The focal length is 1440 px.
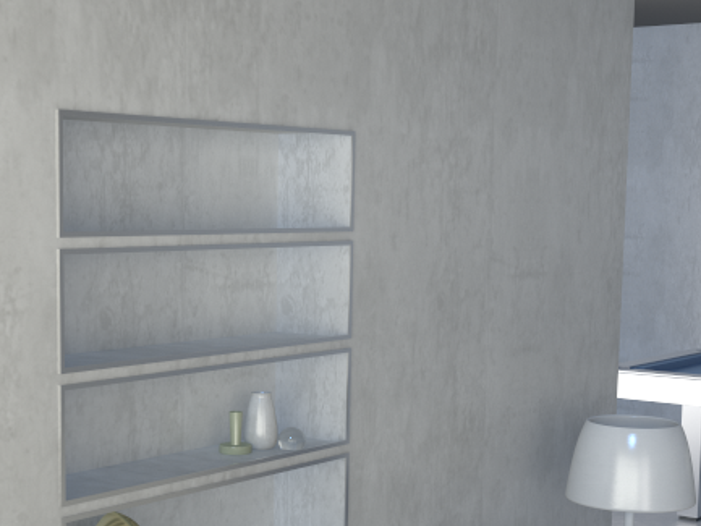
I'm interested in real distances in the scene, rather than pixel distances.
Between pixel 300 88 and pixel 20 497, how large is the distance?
44.8 inches

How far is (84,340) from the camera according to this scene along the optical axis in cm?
297

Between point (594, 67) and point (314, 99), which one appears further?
point (594, 67)

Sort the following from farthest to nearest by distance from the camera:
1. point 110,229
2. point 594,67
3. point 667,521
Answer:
point 667,521, point 594,67, point 110,229

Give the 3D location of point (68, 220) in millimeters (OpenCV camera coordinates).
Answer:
(-576, -86, 2927)

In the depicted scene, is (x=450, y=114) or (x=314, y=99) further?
(x=450, y=114)

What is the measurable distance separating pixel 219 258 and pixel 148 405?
0.40 meters

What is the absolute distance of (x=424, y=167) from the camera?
3627 millimetres

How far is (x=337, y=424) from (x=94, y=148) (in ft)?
2.97

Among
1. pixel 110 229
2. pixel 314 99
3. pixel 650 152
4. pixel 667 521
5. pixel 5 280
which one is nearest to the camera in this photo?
pixel 5 280

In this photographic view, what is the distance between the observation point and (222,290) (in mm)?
3334

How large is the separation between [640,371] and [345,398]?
9.20ft

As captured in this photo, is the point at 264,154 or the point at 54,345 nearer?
the point at 54,345

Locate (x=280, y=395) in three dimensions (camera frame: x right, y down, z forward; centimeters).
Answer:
(-17, 33, 350)

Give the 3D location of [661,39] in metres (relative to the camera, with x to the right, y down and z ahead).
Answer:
(1.75, -1.25, 8.33)

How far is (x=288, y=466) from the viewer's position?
3.21 metres

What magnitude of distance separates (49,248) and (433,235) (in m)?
1.31

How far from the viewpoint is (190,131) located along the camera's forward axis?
127 inches

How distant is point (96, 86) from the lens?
8.80 feet

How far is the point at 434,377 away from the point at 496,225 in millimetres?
486

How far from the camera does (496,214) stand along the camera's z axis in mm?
3929

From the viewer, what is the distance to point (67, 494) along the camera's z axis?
2.74 meters

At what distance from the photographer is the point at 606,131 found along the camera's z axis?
446 centimetres
